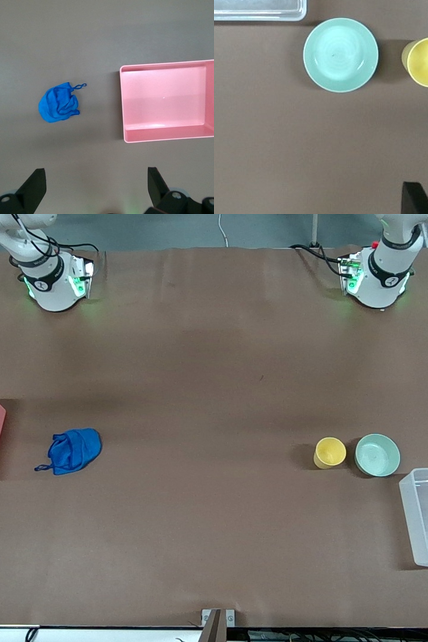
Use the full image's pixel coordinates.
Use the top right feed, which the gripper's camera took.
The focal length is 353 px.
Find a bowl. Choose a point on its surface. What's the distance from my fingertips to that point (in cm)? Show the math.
Where the fingertips would meet: at (298, 202), depth: about 16.4 cm
Bowl: at (339, 54), depth: about 60.2 cm
Ahead = object depth - fingertip depth = 60.2 - 16.4 = 43.8 cm
Right of the fingertips: about 4.3 cm
Down from the fingertips: about -8.8 cm
Straight-line distance = sqrt(ahead^2 + right^2 + down^2) = sqrt(43.8^2 + 4.3^2 + (-8.8)^2) = 44.9 cm
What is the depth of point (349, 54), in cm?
60.2
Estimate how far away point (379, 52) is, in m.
0.603
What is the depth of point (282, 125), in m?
0.620
